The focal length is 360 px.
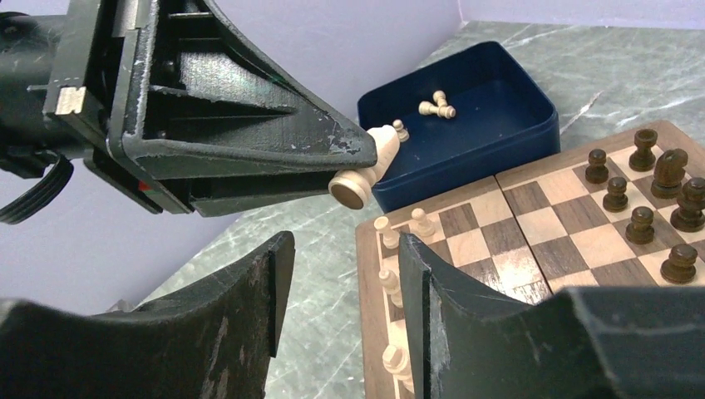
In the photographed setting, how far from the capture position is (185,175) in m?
0.124

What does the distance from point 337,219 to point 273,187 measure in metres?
0.280

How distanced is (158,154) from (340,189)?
6.1 centimetres

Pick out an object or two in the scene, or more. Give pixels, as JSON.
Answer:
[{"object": "navy tray", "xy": [485, 136]}]

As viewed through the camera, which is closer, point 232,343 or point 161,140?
point 232,343

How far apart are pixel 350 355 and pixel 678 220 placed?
258mm

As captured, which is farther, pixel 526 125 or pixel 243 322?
pixel 526 125

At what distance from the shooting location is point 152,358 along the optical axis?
0.169 feet

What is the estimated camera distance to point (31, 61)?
12.4cm

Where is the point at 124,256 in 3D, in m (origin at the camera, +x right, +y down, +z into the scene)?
(-0.314, 0.078, 0.479)

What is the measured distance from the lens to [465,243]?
0.300 meters

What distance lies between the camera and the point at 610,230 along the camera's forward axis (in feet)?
0.839

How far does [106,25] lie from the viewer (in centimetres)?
12.3

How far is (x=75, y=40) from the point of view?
114 mm

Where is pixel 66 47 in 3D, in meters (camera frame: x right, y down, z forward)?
(-0.093, -0.048, 0.113)

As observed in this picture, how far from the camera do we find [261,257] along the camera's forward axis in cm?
11.1

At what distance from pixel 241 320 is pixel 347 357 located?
0.248m

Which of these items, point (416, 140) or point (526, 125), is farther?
point (416, 140)
